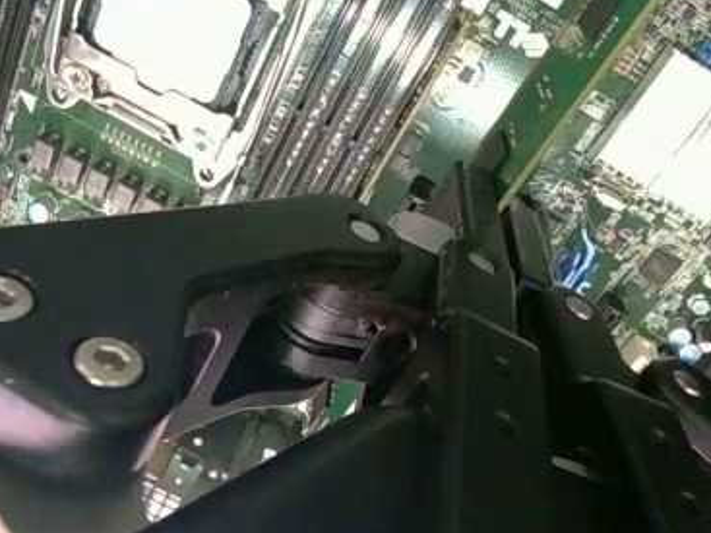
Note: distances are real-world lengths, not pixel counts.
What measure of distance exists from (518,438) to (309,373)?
3.8cm

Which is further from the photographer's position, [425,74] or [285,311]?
[425,74]

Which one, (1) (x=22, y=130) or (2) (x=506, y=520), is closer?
(2) (x=506, y=520)

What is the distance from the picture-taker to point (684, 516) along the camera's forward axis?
7.9cm

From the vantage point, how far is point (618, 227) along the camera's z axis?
0.260 meters

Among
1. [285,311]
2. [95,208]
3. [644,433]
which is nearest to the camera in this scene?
[644,433]

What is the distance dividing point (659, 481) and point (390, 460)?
0.030 metres

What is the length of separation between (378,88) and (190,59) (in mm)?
61

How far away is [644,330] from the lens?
10.99 inches

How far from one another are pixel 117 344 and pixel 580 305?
0.080 metres

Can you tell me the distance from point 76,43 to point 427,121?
0.383 ft

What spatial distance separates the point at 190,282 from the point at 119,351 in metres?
0.015

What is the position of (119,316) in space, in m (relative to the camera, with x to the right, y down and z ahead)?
(-0.023, 0.005, 0.079)

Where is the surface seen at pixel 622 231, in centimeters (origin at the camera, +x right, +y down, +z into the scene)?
(9.3, -1.2, 26.1)

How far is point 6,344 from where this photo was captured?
7.0 cm

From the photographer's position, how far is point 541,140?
154 millimetres

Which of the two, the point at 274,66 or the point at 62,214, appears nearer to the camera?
the point at 274,66

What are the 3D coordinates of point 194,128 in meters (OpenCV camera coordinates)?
(-0.054, -0.047, 0.266)

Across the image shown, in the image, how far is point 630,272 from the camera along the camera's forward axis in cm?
26.8

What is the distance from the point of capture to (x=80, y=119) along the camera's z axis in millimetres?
278

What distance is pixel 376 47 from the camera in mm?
242

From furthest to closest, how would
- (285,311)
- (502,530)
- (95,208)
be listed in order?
1. (95,208)
2. (285,311)
3. (502,530)

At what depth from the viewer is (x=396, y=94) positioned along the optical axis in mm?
249
